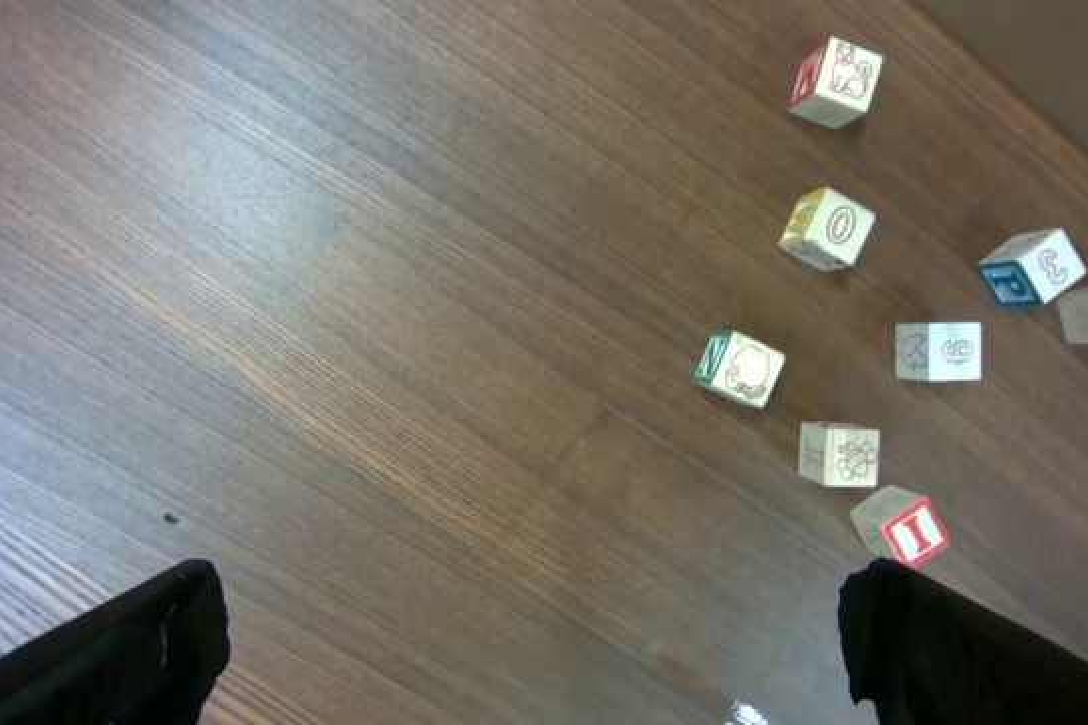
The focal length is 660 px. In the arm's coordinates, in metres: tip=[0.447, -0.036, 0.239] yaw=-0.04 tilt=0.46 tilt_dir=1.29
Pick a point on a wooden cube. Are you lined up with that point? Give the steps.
Wooden cube: pixel (841, 69)
Going straight down, the gripper lands at: (486, 421)
Error right in the picture ~ 0.175 m
Error up in the picture ~ 0.181 m
Picture right, in the arm's axes = (cos(yaw), sin(yaw)) = (cos(-0.04), sin(-0.04)) = (0.999, -0.040)
Picture up, in the arm's axes = (-sin(yaw), cos(yaw)) = (0.040, 0.999)
Move = error right * picture right + error up * picture up = 0.175 * (0.999, -0.040) + 0.181 * (0.040, 0.999) = (0.182, 0.174) m
Goal = tip + move = (0.447, -0.036) + (0.182, 0.174) = (0.629, 0.138) m
Length of the move = sqrt(0.182**2 + 0.174**2) = 0.252 m
Lined up (within 0.02 m)? 0.252 >= 0.02, so no
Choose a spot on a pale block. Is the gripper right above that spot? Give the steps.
Pale block: pixel (935, 345)
Going straight down, the gripper lands at: (486, 421)
Error right in the picture ~ 0.232 m
Error up in the picture ~ 0.042 m
Picture right, in the arm's axes = (cos(yaw), sin(yaw)) = (cos(-0.04), sin(-0.04)) = (0.999, -0.040)
Picture up, in the arm's axes = (-sin(yaw), cos(yaw)) = (0.040, 0.999)
Move = error right * picture right + error up * picture up = 0.232 * (0.999, -0.040) + 0.042 * (0.040, 0.999) = (0.233, 0.033) m
Goal = tip + move = (0.447, -0.036) + (0.233, 0.033) = (0.680, -0.003) m
Length of the move = sqrt(0.233**2 + 0.033**2) = 0.235 m
Lined up (within 0.02 m)? 0.235 >= 0.02, so no
